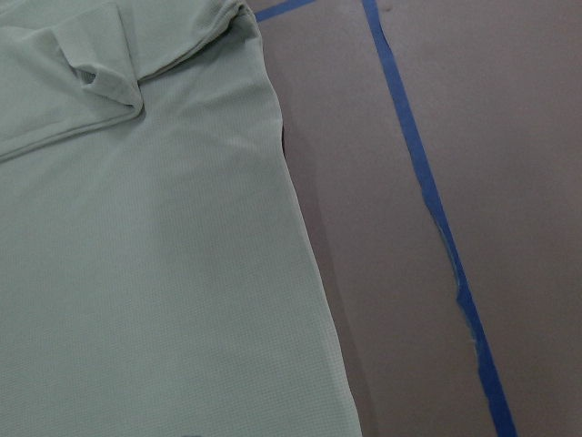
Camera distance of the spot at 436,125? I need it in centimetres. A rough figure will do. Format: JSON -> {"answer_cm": 28}
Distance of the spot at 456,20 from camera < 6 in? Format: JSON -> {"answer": false}
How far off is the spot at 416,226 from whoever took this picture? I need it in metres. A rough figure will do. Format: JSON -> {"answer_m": 0.27}
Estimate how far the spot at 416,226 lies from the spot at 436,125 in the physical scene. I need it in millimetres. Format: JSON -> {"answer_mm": 71}
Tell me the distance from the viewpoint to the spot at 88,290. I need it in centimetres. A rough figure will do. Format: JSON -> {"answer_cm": 32}
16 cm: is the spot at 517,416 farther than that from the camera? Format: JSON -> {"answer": true}
